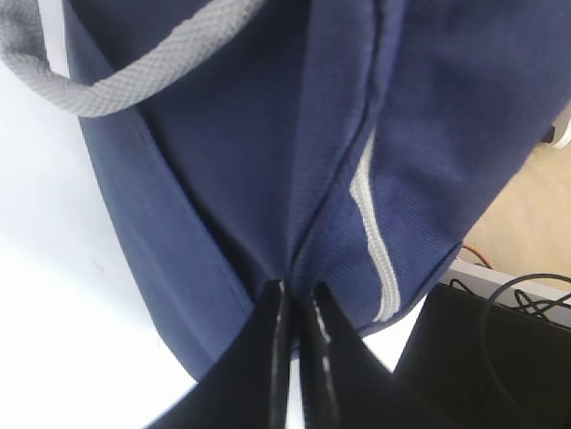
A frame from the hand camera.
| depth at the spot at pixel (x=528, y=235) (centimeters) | 126.8 |
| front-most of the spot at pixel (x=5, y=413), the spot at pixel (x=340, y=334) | spot at pixel (x=340, y=334) |
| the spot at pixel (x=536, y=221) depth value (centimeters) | 128.1 |
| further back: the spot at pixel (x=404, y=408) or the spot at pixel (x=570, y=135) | spot at pixel (x=570, y=135) |
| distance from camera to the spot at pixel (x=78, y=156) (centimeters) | 27.8 |
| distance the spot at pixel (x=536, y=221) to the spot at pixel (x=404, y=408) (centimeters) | 139.1 |
